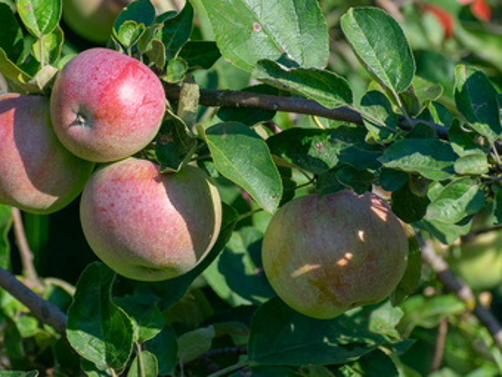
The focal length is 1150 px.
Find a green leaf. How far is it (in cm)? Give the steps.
Pixel: (304, 337)
Edge pixels: (251, 333), (381, 342)
Span in the image = sqrt((381 - 251)^2 + (342 - 333)^2) = 130 px
Real span ≈ 7.6 cm
Depth = focal length * real span / span in the image = 1150 * 7.6 / 130 = 67.2 cm
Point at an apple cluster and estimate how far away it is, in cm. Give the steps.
Pixel: (109, 139)
Edge pixels: (0, 95), (207, 249)
Span in the image = sqrt((207 - 0)^2 + (249 - 95)^2) = 258 px
Real span ≈ 12.8 cm
Depth = focal length * real span / span in the image = 1150 * 12.8 / 258 = 57.1 cm
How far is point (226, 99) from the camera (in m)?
0.59
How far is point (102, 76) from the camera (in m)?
0.56
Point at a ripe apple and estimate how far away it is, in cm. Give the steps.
Pixel: (334, 252)
Edge pixels: (263, 263), (406, 241)
Span in the image = sqrt((406 - 263)^2 + (263 - 241)^2) = 145 px
Real span ≈ 7.5 cm
Depth = focal length * real span / span in the image = 1150 * 7.5 / 145 = 59.5 cm
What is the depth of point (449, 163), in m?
0.54
